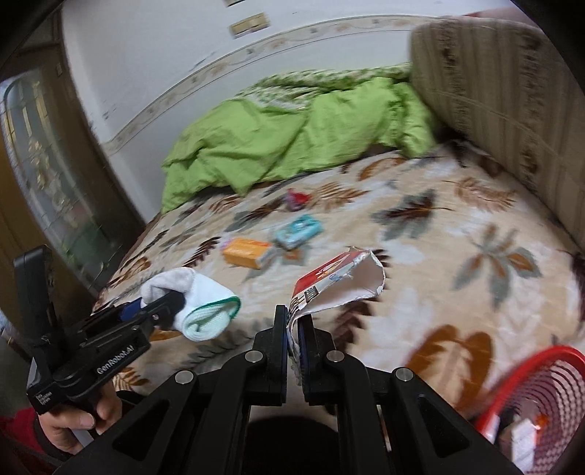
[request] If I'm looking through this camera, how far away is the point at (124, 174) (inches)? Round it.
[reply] Its depth is about 41 inches.
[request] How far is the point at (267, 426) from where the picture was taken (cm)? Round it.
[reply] The camera is 18 centimeters from the point at (267, 426).
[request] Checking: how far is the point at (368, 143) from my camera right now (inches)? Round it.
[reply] That's 24 inches.
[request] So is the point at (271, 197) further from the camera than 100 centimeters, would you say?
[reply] no
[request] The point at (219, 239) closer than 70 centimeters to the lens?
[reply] yes
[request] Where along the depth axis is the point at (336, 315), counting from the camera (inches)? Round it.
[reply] I'd estimate 10 inches.
